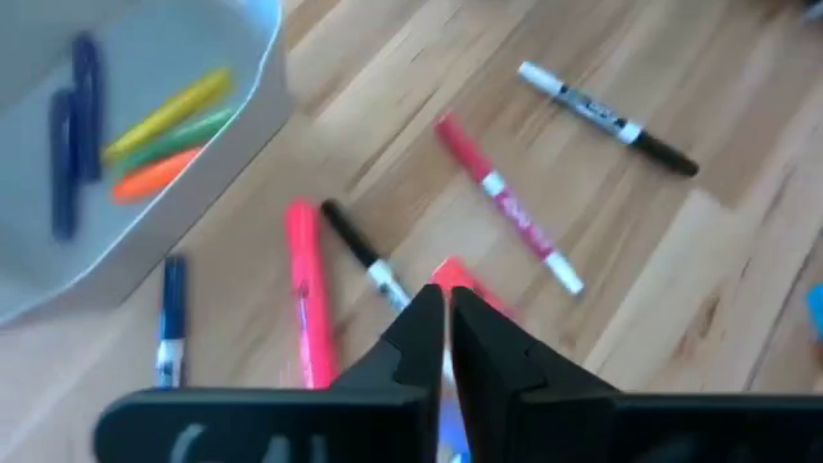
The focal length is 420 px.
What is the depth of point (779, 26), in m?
0.31
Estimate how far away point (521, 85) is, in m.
0.28
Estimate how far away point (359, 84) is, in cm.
26.5
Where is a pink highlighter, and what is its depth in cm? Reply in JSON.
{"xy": [318, 359], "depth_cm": 22.7}
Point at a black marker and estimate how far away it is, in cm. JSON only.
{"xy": [626, 130], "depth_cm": 27.6}
